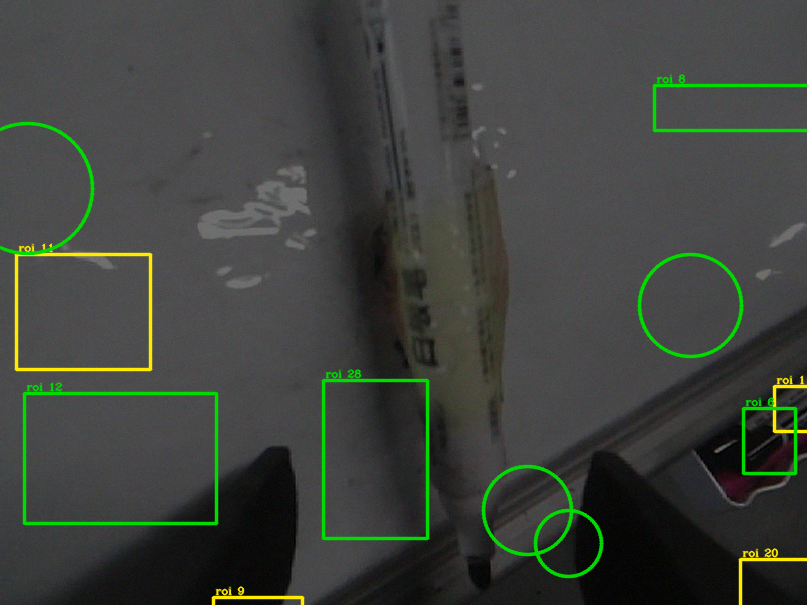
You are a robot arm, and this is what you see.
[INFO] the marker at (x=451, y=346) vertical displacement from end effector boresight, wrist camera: Up 0.02 m.
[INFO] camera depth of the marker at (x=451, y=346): 0.12 m.
